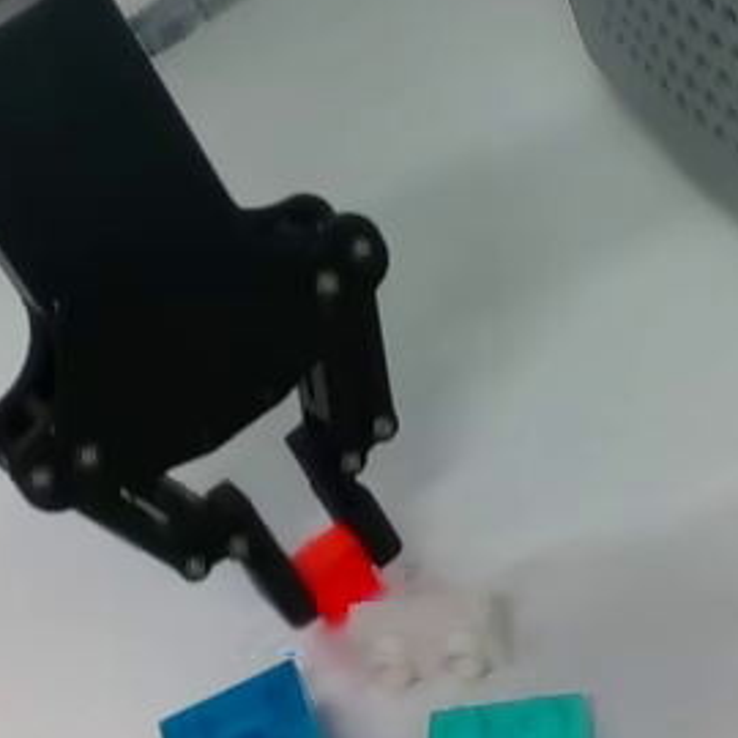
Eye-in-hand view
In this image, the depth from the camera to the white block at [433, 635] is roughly 0.353 meters.
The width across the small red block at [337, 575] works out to 0.015 meters.
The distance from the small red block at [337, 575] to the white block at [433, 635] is 0.025 meters.
